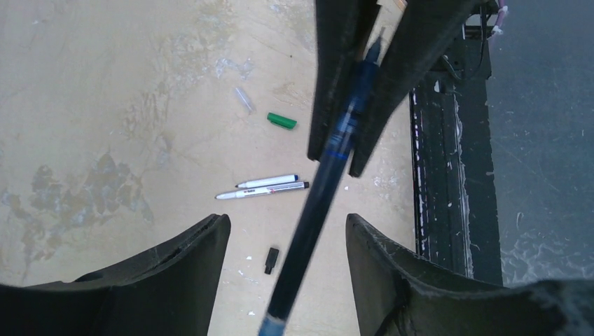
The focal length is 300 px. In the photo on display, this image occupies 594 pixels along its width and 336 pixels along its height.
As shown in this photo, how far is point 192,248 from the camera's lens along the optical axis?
0.326 feet

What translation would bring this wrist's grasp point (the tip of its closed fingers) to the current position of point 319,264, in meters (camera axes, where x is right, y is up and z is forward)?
(0.031, -0.103, 0.261)

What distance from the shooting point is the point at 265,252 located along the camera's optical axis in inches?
16.06

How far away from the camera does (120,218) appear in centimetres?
40.4

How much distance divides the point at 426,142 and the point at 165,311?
1.402ft

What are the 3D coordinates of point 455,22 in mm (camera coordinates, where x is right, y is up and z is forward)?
(39, 37, 75)

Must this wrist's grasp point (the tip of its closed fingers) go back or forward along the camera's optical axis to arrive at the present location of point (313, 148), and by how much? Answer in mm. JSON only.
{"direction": "back", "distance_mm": 33}

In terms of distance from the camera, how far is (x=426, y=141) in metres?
0.44

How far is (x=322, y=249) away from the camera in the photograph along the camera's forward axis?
413 mm

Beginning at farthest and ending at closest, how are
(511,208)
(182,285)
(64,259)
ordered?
(511,208) → (64,259) → (182,285)

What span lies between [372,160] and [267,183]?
153 mm

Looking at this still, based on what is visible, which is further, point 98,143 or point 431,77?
point 431,77

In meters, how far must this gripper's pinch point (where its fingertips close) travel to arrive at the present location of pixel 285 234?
0.27

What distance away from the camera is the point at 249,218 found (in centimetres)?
41.4

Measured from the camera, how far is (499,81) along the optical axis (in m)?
0.46

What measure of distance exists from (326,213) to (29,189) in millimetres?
478

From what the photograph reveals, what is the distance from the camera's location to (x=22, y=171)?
0.41m

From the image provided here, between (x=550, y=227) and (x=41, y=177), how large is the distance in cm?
71.6

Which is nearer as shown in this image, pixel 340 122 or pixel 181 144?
pixel 340 122

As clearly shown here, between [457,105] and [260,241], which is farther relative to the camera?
[457,105]

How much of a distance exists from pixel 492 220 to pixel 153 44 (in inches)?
21.78

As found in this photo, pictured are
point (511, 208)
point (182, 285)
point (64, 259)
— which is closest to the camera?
point (182, 285)

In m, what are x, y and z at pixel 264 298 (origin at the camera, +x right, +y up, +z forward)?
(-0.049, -0.169, 0.399)

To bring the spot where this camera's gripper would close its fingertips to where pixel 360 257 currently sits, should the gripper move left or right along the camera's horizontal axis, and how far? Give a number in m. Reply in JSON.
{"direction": "right", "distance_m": 0.030}

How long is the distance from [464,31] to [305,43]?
248 mm

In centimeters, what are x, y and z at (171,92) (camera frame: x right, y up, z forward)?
(-18.8, 11.4, 43.5)

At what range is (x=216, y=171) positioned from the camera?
0.42 metres
